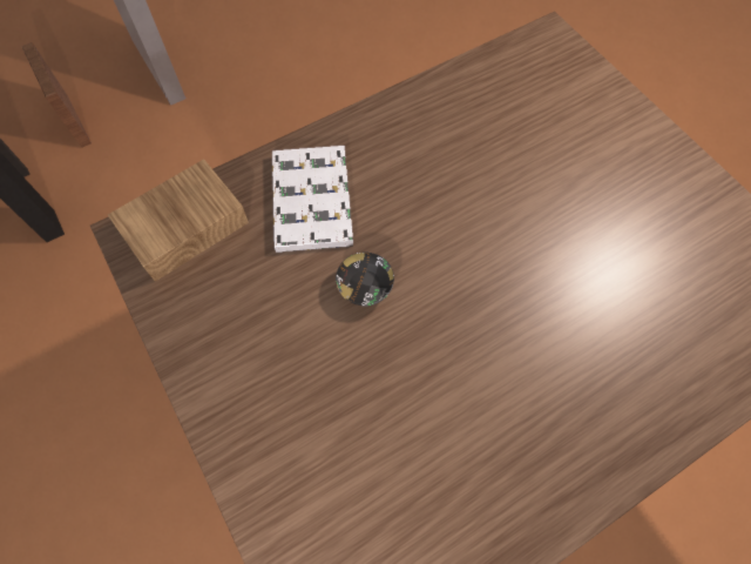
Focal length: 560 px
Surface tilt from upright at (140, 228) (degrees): 90°
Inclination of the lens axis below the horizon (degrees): 64°
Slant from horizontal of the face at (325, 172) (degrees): 0°
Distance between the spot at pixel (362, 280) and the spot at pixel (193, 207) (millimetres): 364 mm
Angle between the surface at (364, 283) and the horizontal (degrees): 0°
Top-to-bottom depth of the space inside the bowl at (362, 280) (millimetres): 32 mm
